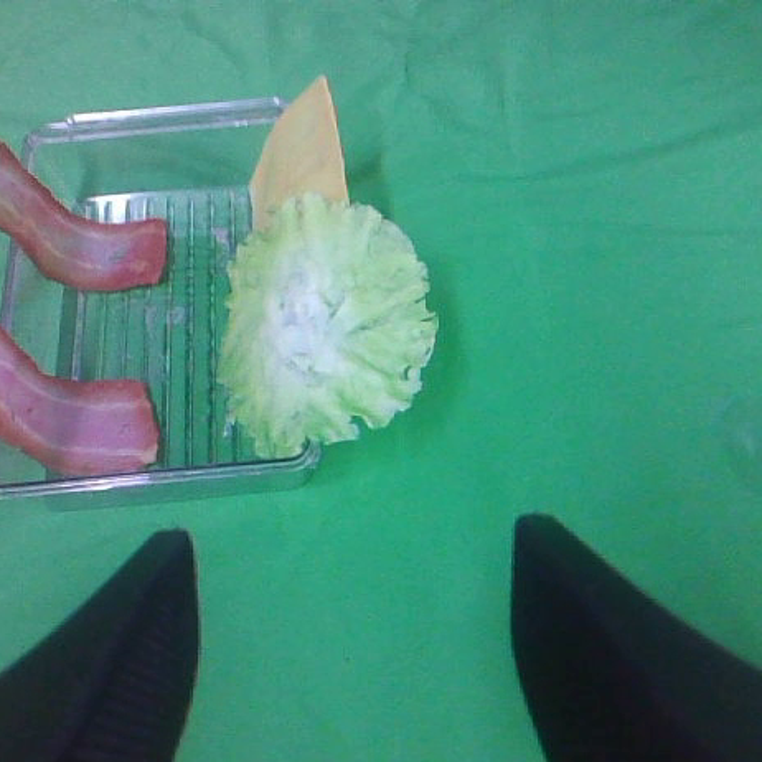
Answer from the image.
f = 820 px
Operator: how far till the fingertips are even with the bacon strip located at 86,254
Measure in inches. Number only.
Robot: 12.1
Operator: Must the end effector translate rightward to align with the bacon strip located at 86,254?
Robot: No
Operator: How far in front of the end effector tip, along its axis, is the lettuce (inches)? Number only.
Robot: 8.6
